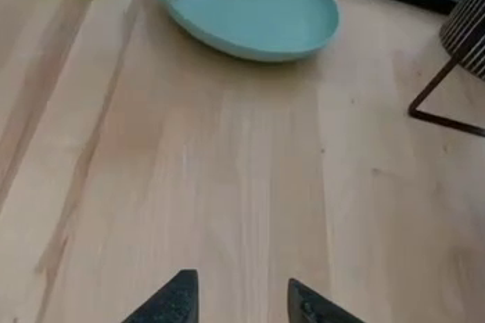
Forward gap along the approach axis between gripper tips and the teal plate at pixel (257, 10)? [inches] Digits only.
16.5
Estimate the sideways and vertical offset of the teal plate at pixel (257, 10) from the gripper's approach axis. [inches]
right 2.1 / up 3.3
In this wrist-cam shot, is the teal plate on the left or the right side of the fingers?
right
